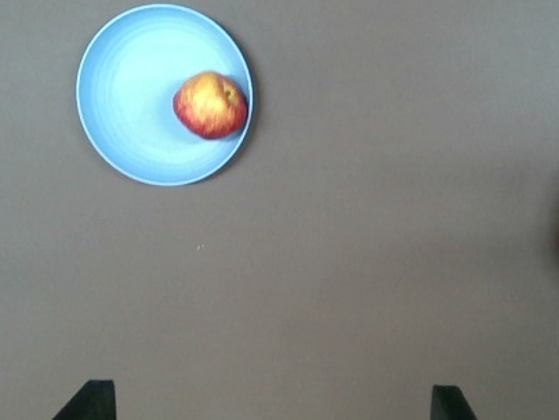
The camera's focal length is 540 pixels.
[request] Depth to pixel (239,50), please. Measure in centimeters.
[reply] 61.4 centimeters.
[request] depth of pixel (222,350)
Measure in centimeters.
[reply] 68.3 centimeters.
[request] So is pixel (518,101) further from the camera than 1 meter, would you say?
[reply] No.
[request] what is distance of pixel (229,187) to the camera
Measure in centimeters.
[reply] 64.3 centimeters.
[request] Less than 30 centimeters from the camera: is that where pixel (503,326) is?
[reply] No.
